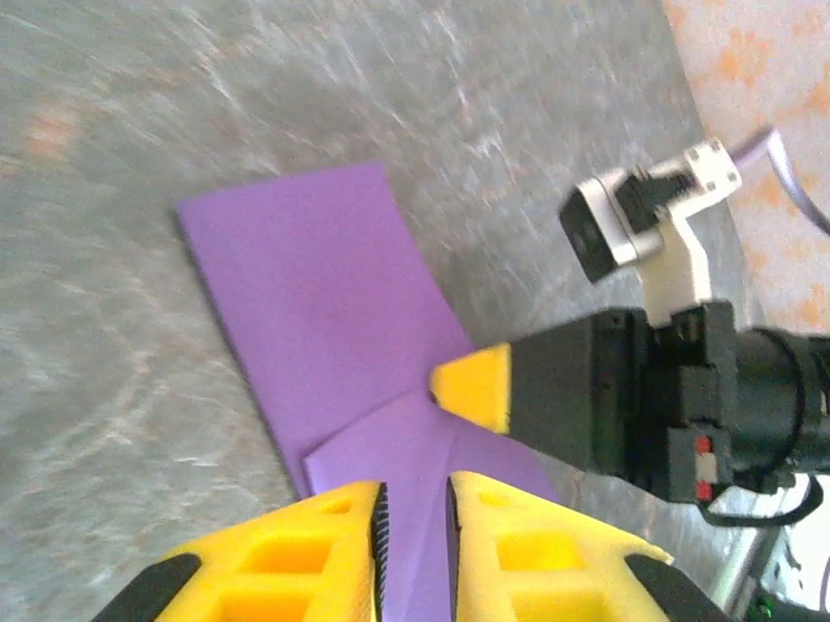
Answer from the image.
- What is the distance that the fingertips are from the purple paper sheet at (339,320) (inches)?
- 4.7 in
